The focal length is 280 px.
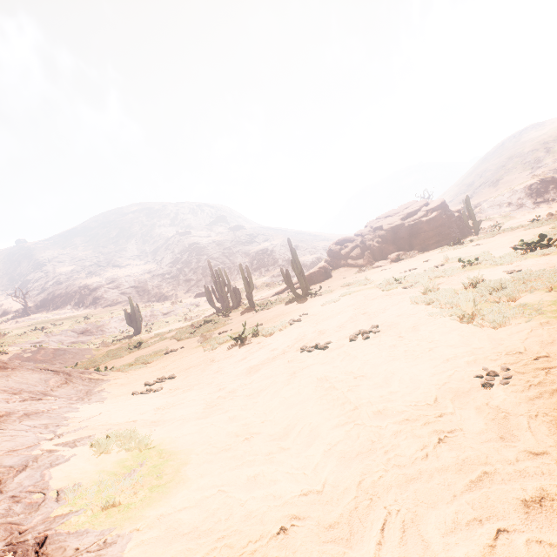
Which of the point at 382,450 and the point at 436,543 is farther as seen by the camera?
the point at 382,450

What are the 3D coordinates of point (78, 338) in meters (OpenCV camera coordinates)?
(-21.43, 6.49, 29.88)

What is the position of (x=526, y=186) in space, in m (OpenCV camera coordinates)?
(27.02, -9.98, 30.28)

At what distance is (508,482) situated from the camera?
1.76m

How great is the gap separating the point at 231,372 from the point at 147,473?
11.2 feet

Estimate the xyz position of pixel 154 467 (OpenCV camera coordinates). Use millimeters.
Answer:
(-1263, 1928, 2836)

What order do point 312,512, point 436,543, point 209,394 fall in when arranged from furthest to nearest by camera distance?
point 209,394 → point 312,512 → point 436,543

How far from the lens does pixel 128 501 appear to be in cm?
236

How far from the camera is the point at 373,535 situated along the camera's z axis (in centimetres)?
166

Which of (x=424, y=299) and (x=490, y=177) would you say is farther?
(x=490, y=177)

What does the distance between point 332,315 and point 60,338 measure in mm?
32068

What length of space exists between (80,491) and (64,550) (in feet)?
2.40

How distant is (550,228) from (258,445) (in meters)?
16.0

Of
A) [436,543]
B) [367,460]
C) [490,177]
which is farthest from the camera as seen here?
[490,177]

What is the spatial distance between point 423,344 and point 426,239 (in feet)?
73.0

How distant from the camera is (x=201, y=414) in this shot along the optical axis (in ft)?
13.6

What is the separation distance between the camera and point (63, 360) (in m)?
18.3

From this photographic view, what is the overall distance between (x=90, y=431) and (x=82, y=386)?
429 centimetres

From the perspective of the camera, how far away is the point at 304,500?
82.0 inches

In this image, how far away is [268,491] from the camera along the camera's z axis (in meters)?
2.26

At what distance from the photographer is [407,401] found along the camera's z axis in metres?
2.95

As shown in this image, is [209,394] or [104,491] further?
[209,394]

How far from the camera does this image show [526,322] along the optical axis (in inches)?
156
